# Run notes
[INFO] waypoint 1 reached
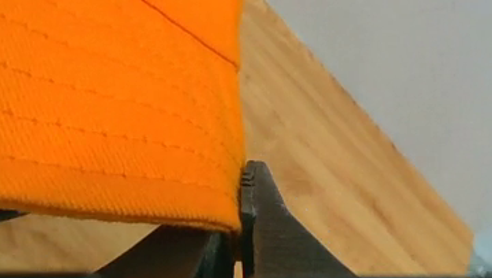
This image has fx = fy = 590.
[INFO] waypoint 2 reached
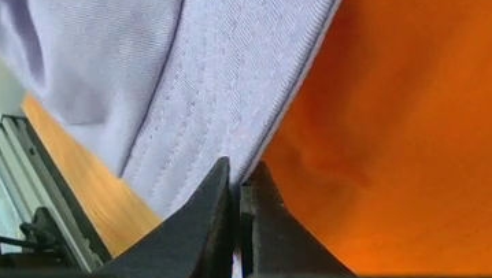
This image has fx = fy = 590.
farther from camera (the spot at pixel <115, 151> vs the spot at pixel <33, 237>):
the spot at pixel <33, 237>
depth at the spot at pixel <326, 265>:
8.3 centimetres
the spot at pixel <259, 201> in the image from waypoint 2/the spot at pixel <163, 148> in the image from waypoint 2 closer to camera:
the spot at pixel <259, 201> in the image from waypoint 2
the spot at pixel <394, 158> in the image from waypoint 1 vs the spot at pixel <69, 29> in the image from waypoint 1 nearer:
the spot at pixel <69, 29> in the image from waypoint 1
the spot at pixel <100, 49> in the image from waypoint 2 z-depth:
16.0 centimetres
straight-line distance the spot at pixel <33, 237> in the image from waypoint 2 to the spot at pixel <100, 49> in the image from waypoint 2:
61.5 centimetres
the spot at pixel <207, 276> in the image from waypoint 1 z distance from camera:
8.3 centimetres
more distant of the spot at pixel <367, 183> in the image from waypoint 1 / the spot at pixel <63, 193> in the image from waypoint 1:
the spot at pixel <367, 183> in the image from waypoint 1
